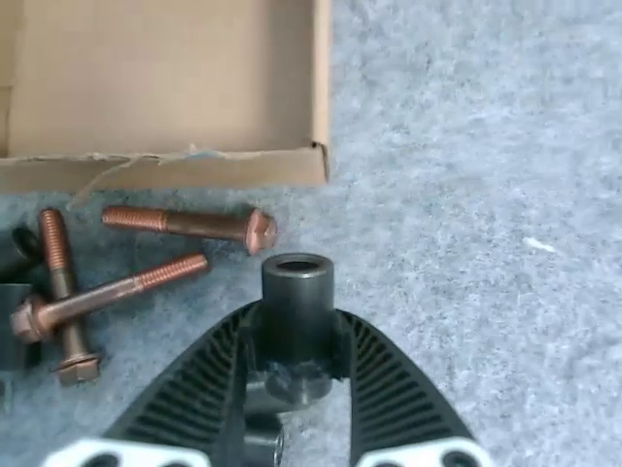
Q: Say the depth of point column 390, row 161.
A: About 19.7 centimetres
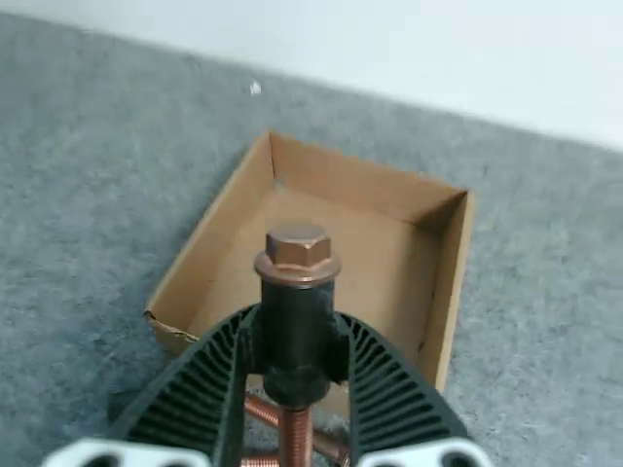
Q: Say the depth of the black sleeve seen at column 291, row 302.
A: About 10.7 centimetres
